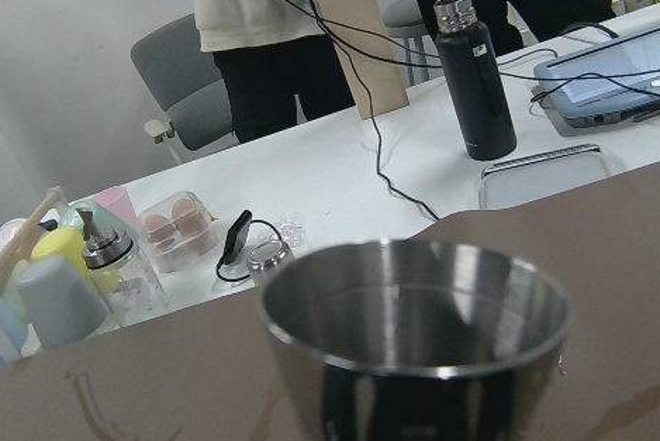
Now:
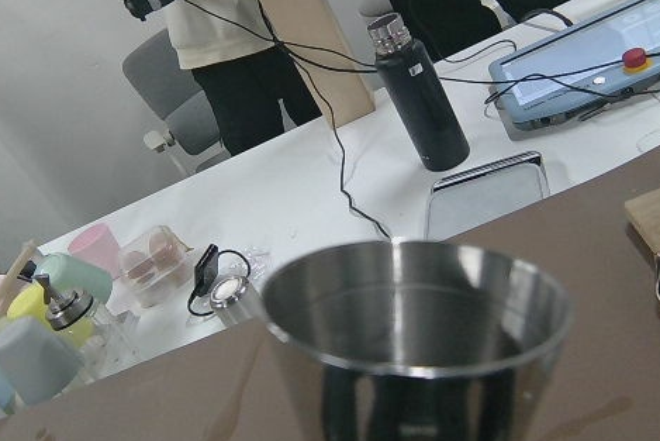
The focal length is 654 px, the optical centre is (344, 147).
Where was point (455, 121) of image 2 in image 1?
[507, 111]
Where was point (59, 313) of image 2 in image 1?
[97, 251]
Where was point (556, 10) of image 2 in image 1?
[602, 24]
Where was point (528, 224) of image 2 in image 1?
[619, 192]
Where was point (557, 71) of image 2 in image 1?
[614, 72]
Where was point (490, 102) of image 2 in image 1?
[536, 101]
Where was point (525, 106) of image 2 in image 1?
[578, 103]
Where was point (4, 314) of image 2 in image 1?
[26, 257]
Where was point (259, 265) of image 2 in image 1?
[292, 238]
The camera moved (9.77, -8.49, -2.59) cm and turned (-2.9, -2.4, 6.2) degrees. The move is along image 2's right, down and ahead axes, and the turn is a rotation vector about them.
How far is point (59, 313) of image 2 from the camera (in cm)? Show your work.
Match in image 1: (97, 251)
Lens distortion: small
With the camera's turn undone = (97, 251) rotated by (2.9, 2.4, -6.2) degrees = (140, 240)
Disparity in x = 140 − 59 = 81 px
Pixels from centre = 140 − 344 = -204 px
Depth = (focal length × move right − pixels from centre × move ahead) ÷ disparity = (654 × 9.77 − (-204) × (-2.59)) ÷ 81 = (6389.58 − 528.36) ÷ 81 = 5861.22 ÷ 81 = 72.4 cm
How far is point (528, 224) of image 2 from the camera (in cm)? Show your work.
Match in image 1: (619, 192)
Lens distortion: small
With the camera's turn undone = (619, 192) rotated by (2.9, 2.4, -6.2) degrees = (653, 127)
Disparity in x = 653 − 528 = 125 px
Pixels from centre = 653 − 344 = 309 px
Depth = (focal length × move right − pixels from centre × move ahead) ÷ disparity = (654 × 9.77 − 309 × (-2.59)) ÷ 125 = (6389.58 − (-800.31)) ÷ 125 = 7189.89 ÷ 125 = 57.5 cm
